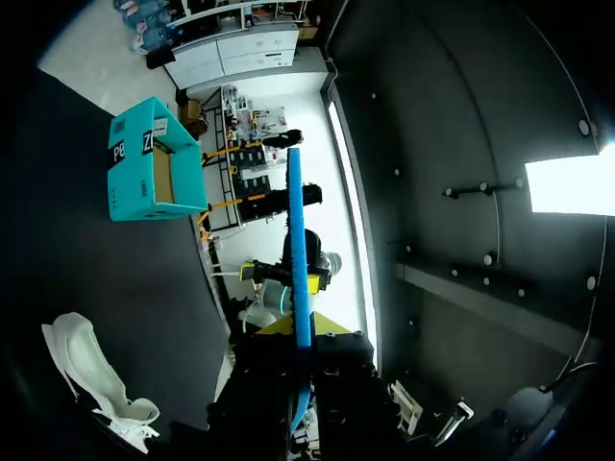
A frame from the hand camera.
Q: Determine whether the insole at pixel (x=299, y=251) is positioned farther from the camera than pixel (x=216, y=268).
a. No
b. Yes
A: a
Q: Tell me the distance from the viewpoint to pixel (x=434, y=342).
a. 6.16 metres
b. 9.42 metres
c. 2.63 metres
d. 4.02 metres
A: c
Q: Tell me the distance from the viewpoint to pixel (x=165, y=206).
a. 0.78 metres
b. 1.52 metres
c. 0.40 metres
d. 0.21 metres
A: c
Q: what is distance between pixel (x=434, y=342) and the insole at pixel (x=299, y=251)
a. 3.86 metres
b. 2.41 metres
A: a
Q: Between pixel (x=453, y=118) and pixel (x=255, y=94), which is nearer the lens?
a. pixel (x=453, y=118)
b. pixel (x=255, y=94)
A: a
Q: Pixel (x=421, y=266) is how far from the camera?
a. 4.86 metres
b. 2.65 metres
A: b
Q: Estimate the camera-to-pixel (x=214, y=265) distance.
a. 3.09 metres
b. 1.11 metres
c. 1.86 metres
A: a
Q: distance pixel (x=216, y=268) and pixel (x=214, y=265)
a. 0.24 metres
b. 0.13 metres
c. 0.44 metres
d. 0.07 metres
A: d
